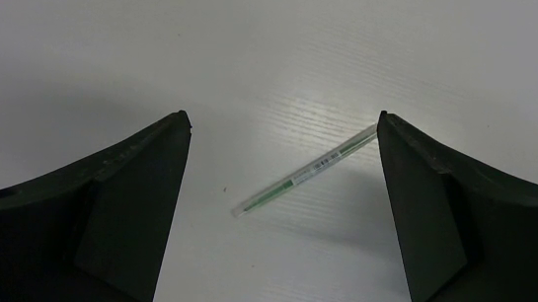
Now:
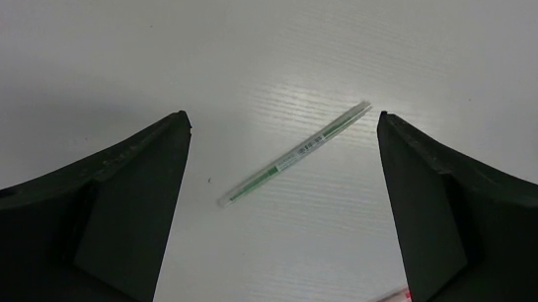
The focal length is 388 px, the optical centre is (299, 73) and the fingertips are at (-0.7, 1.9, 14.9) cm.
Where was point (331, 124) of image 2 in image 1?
[348, 141]
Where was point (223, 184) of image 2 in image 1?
[238, 194]
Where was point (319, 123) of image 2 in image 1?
[336, 140]
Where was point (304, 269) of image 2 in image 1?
[314, 286]
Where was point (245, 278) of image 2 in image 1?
[254, 291]
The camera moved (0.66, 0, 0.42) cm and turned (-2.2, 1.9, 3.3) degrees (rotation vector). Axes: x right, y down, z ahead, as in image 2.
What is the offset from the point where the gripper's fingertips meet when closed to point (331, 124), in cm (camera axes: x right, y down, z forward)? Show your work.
Match in image 1: (348, 141)
Lens distortion: small
Corrected for the turn = (348, 141) rotated by (2.2, -1.9, -3.3) degrees = (338, 123)
Disparity in x = 338 − 331 = 7 px, too small to triangulate
Depth by eye ≈ 33.9 cm
Right of the camera = (x − centre x) × depth ÷ focal length = (331 − 299) × 33.9 ÷ 388 = 2.8 cm
Down from the camera = (y − centre y) × depth ÷ focal length = (124 − 73) × 33.9 ÷ 388 = 4.5 cm
Offset = (right, down, depth) − fingertips = (2.8, 4.5, 33.9) − (-0.7, 1.9, 14.9) = (3.5, 2.6, 19.0) cm
Between the fingers? no
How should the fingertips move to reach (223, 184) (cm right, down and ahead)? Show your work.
Match in image 1: (238, 194)
Lens distortion: small
Corrected for the turn = (238, 194) rotated by (2.2, -1.9, -3.3) degrees = (232, 182)
Disparity in x = 232 − 223 = 9 px, too small to triangulate
Depth by eye ≈ 31.4 cm
Right of the camera = (x − centre x) × depth ÷ focal length = (223 − 299) × 31.4 ÷ 388 = -6.2 cm
Down from the camera = (y − centre y) × depth ÷ focal length = (184 − 73) × 31.4 ÷ 388 = 9.0 cm
Offset = (right, down, depth) − fingertips = (-6.2, 9.0, 31.4) − (-0.7, 1.9, 14.9) = (-5.5, 7.1, 16.5) cm
Between the fingers? no
